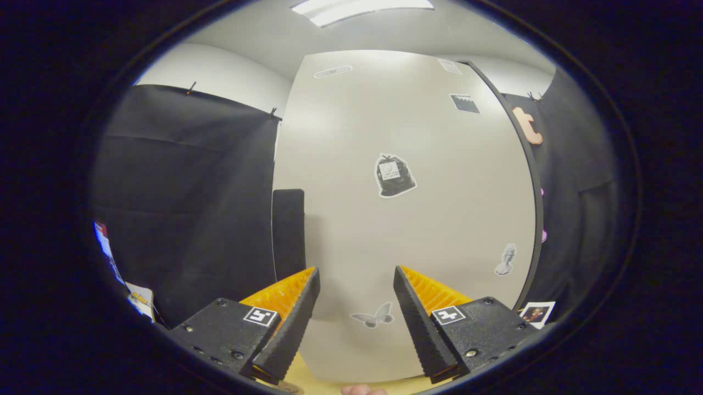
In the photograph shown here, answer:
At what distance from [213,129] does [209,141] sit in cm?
7.7

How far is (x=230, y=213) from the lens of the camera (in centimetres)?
69.3

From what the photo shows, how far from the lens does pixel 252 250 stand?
29.14 inches

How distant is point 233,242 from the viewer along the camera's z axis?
2.184 ft

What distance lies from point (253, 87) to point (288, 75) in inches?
20.37

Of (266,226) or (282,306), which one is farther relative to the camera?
(266,226)

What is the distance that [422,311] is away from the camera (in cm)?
7.8

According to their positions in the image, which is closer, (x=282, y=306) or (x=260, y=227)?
(x=282, y=306)

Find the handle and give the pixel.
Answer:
[288,233]

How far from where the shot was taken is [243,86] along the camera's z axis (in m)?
1.178

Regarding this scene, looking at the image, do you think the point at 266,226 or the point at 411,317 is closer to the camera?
the point at 411,317

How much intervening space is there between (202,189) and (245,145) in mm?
361

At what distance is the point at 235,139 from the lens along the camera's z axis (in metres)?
0.757

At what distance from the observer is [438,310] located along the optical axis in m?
0.069

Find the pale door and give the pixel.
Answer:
(406, 219)

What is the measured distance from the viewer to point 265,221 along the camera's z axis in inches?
33.15

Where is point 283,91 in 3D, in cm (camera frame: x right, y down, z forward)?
(-77.3, -137.8, 148.3)

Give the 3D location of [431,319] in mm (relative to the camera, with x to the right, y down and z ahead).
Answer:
(42, 71, 67)

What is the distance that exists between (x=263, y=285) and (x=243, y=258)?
0.196 meters
